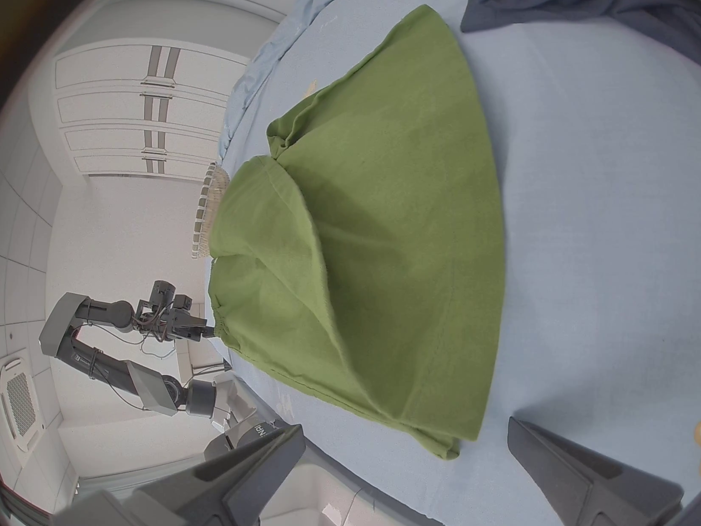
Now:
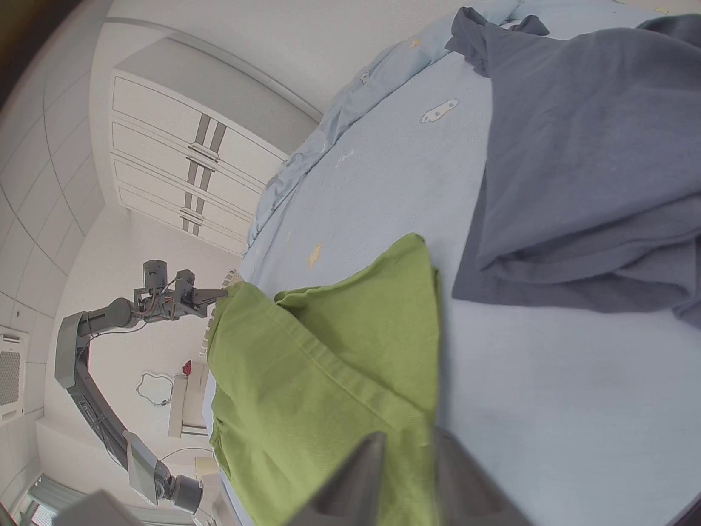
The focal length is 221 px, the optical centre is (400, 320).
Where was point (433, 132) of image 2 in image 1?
out of view
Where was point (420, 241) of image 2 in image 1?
[429, 9]
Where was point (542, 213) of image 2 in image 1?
out of view
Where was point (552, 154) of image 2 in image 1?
out of view
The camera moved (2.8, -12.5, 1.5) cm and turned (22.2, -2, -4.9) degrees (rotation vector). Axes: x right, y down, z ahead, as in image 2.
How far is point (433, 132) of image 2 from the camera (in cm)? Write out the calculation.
In image 1: out of view, so can't triangulate
Depth by eye: about 18.8 cm
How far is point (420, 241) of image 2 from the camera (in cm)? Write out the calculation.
In image 1: (429, 9)
Lens distortion: too large to triangulate
Depth by eye: about 12.1 cm
